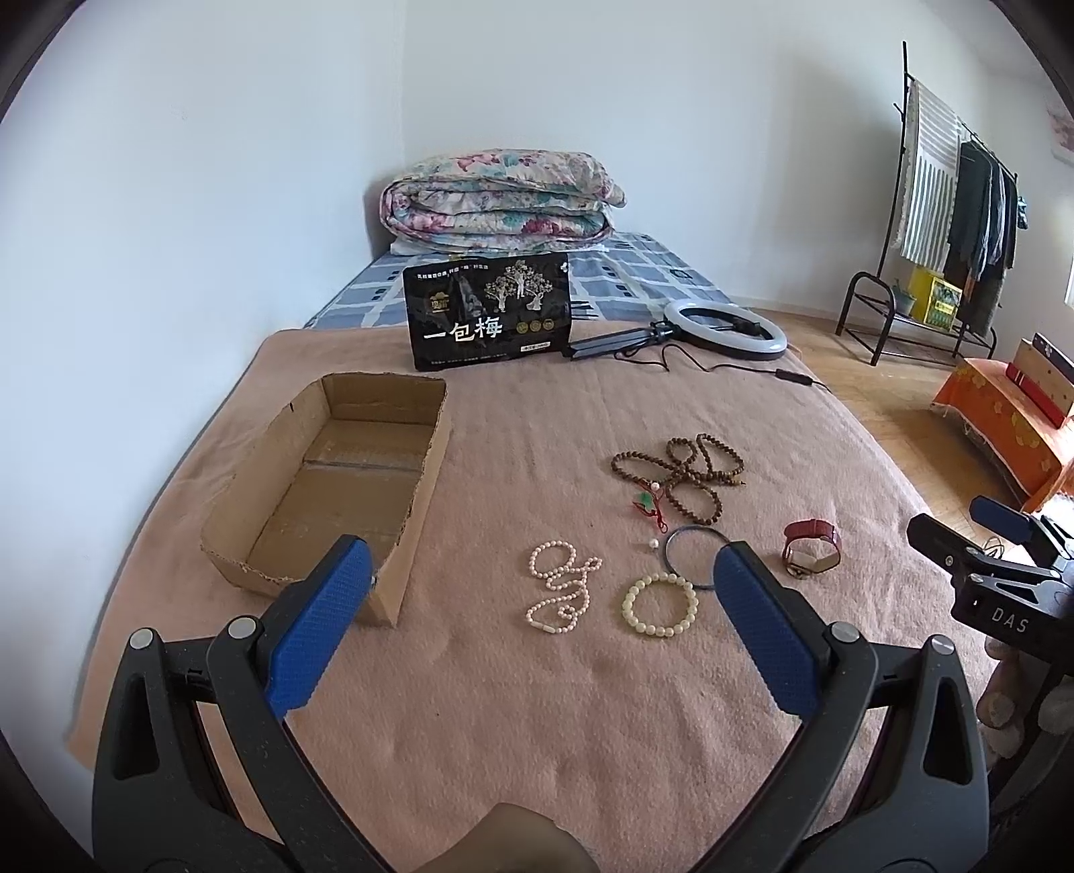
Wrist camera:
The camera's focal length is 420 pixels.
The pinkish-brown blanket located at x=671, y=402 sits 52.5 centimeters from the camera.
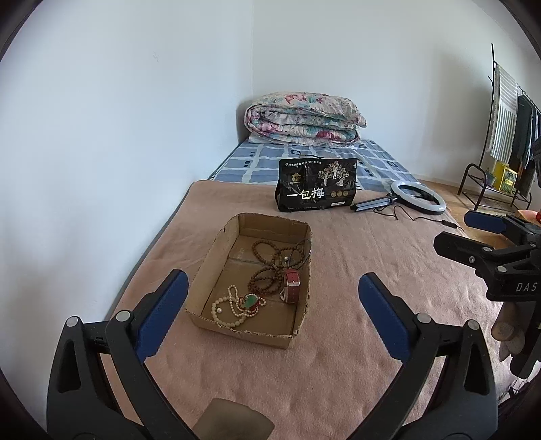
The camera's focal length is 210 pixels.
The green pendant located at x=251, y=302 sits 32.4 centimeters from the camera.
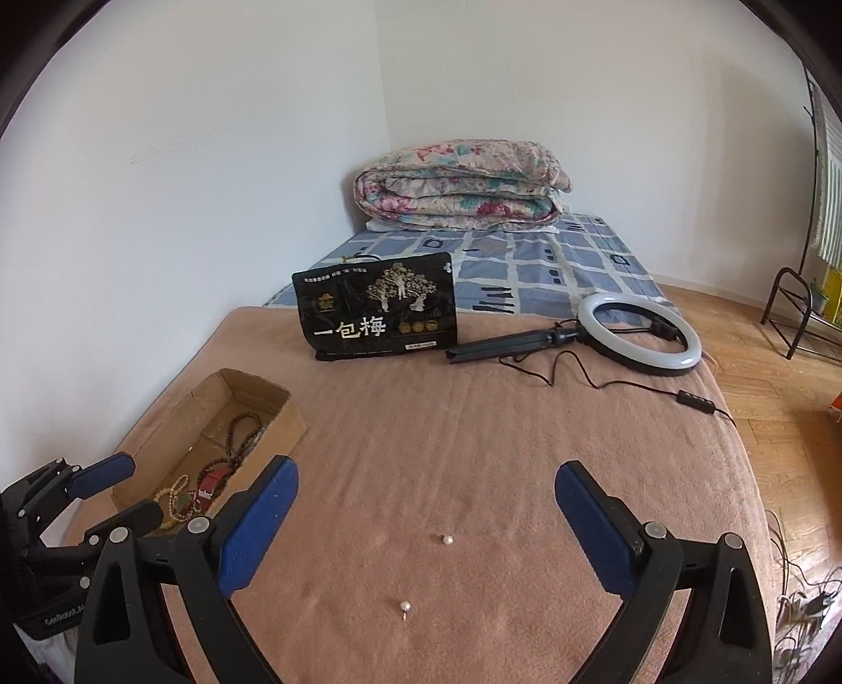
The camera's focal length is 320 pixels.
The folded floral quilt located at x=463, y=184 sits 95.3 centimeters from the camera.
